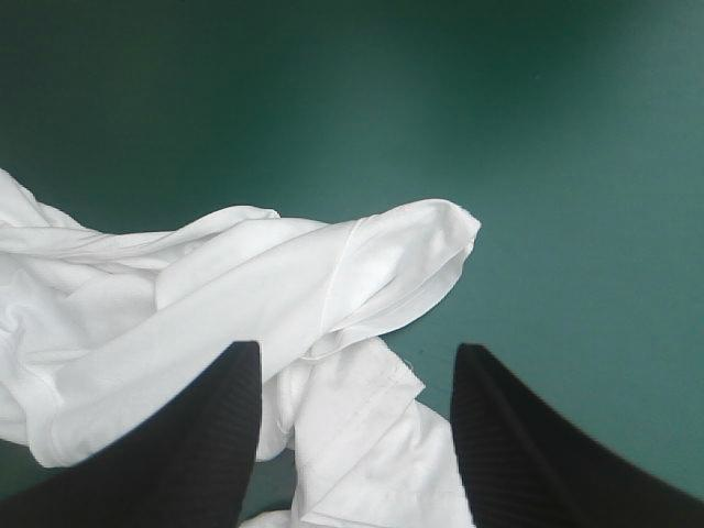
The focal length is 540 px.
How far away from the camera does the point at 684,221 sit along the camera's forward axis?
16.49 inches

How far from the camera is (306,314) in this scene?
39.5 centimetres

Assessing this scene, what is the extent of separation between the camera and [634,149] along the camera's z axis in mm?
436

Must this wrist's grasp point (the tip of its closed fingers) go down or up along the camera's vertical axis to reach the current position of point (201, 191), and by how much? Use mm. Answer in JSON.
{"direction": "up", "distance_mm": 69}

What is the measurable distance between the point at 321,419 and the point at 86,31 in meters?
0.376

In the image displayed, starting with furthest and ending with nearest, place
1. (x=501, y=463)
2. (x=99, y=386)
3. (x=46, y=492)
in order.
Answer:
(x=99, y=386), (x=501, y=463), (x=46, y=492)

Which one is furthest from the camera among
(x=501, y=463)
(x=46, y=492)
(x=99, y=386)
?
(x=99, y=386)

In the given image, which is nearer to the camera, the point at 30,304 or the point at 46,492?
the point at 46,492

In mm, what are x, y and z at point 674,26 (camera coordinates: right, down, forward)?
(275, -180, 466)

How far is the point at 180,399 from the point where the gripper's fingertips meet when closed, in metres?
0.043

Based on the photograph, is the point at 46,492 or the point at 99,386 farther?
the point at 99,386

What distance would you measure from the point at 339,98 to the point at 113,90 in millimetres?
185

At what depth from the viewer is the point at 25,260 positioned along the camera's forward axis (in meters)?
0.414

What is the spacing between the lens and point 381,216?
417mm

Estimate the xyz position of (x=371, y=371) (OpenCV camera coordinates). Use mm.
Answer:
(14, 93, 379)

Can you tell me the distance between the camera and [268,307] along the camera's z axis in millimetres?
396

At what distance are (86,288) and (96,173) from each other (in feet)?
0.302

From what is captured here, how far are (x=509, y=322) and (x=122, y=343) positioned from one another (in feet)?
0.922

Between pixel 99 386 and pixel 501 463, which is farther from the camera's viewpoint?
pixel 99 386

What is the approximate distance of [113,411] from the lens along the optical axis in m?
0.382

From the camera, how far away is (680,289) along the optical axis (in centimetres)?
40.4

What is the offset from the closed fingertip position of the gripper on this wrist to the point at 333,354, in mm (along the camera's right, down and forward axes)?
(-13, 50, 263)

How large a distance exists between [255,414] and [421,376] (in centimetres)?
28.7

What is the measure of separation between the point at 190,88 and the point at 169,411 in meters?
0.407

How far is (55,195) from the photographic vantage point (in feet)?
1.399

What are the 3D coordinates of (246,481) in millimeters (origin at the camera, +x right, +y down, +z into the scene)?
(-21, 48, 109)

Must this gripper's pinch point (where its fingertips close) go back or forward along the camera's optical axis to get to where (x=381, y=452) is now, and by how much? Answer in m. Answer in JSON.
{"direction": "forward", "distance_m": 0.239}
